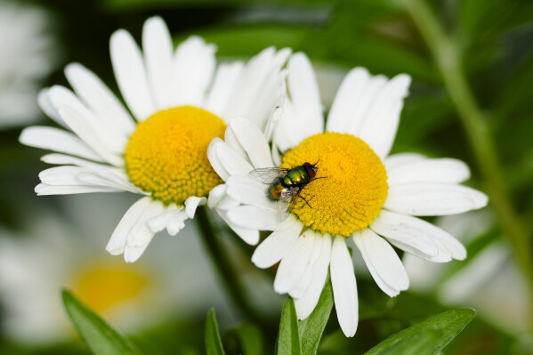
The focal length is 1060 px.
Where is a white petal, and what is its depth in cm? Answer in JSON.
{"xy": [433, 199], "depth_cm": 17.2}
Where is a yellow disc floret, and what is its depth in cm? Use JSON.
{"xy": [339, 183], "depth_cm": 16.4}
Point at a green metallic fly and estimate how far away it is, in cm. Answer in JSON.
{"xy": [286, 184], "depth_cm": 15.8}
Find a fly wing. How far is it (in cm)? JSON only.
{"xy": [267, 173], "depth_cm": 16.2}
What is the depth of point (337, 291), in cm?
15.6
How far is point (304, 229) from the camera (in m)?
0.163
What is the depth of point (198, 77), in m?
0.193
